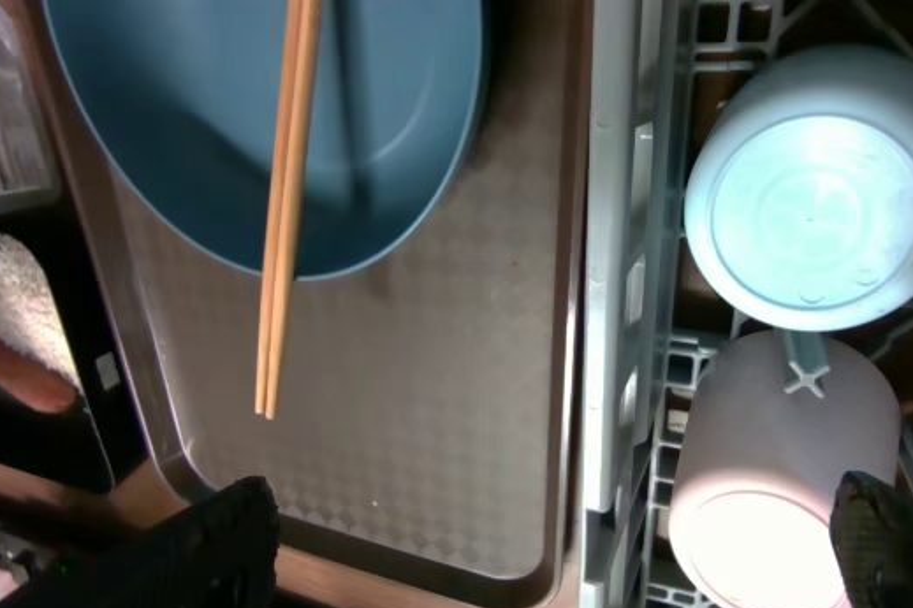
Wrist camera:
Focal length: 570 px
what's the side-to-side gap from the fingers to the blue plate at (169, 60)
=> Left by 180 mm
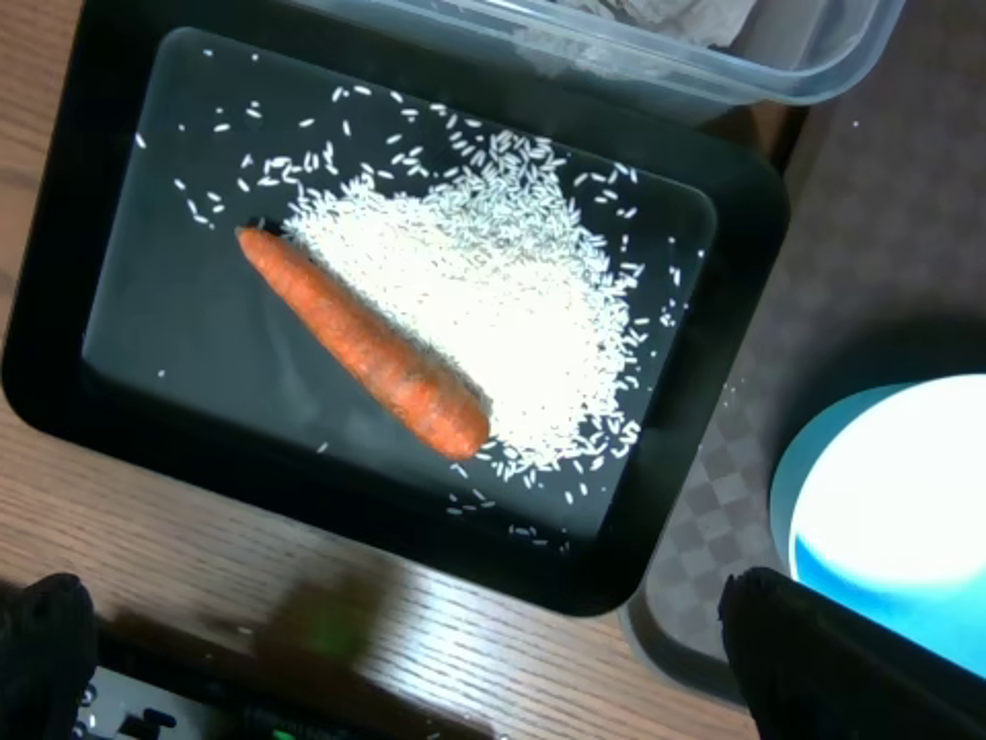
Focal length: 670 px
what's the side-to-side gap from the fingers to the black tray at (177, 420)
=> Left by 103 mm
